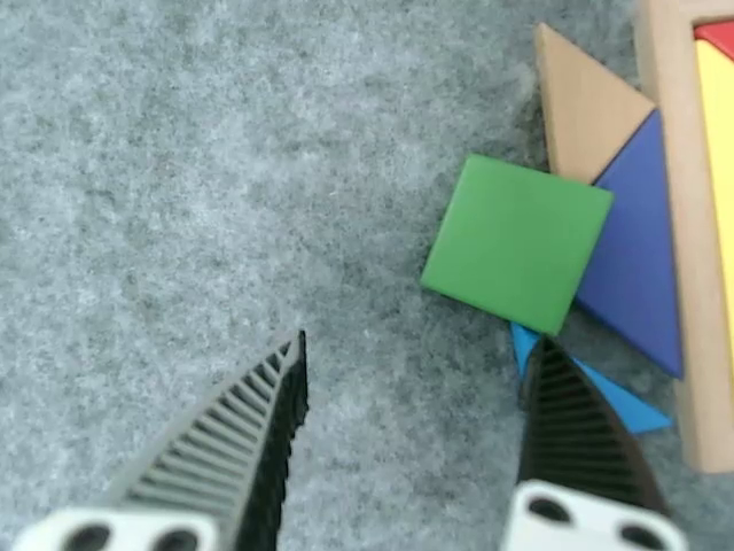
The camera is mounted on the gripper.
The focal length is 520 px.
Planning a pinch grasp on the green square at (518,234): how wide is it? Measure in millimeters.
roughly 34 millimetres
